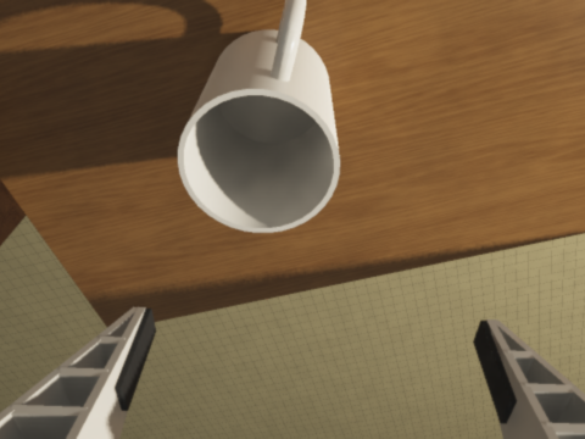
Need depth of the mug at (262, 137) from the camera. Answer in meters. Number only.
0.360

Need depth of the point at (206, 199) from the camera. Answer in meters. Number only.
0.270

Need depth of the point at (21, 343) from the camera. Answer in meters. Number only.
1.779

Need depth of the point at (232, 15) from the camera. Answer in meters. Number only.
0.317

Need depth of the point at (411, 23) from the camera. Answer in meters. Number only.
0.317

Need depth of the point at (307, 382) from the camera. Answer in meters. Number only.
1.888

